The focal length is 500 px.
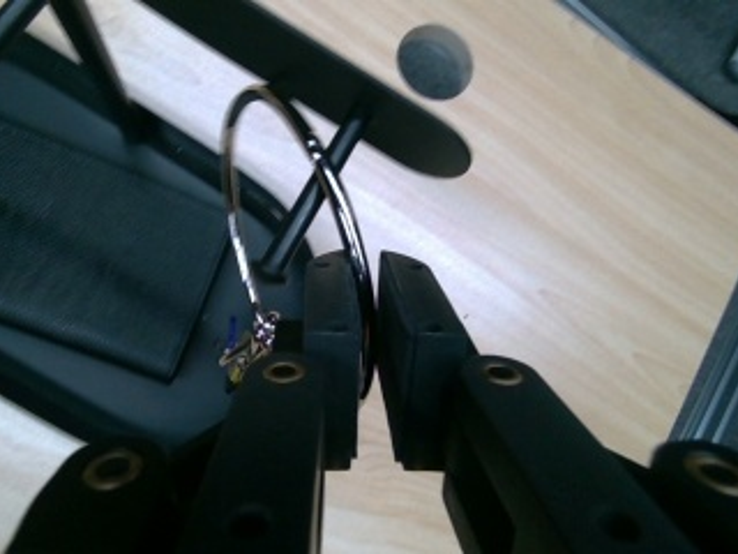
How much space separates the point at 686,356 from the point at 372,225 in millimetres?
230

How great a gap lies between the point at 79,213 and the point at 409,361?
0.745ft

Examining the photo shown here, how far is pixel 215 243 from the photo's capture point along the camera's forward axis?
258mm

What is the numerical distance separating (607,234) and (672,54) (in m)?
1.071

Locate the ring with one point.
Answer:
(231, 174)

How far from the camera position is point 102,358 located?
0.245 meters

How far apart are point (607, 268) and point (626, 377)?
7.1cm

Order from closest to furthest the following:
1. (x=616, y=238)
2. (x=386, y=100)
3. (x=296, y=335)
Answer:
(x=296, y=335)
(x=386, y=100)
(x=616, y=238)

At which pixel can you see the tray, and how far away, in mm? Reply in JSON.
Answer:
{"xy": [8, 208], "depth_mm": 232}

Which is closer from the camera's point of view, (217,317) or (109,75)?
(109,75)

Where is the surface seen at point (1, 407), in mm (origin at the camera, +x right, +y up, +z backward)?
(-191, -68, -242)

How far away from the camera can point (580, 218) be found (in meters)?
0.340

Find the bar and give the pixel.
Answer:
[319, 70]

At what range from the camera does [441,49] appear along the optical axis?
32.4 cm

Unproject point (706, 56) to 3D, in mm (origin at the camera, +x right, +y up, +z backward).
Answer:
(750, 493, -1189)

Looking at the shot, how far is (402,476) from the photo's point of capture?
0.965 ft

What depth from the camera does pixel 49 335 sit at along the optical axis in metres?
0.236

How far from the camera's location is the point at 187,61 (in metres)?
0.282

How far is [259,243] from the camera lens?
0.916 ft

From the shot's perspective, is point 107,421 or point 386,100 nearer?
point 386,100
